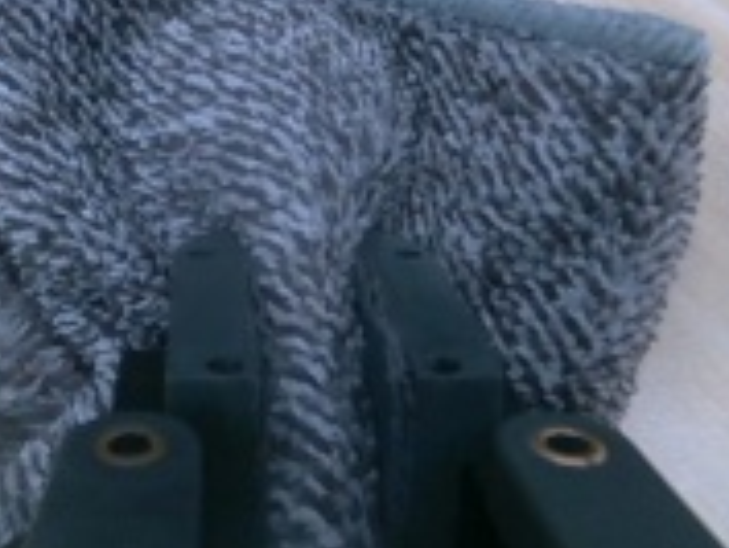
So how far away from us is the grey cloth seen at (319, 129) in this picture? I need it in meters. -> 0.091m
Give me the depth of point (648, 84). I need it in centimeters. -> 9.3cm
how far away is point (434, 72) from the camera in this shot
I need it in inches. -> 3.7in
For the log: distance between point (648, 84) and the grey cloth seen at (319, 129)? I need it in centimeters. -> 3.2cm
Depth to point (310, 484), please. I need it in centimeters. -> 7.9cm
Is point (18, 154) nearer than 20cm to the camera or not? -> yes
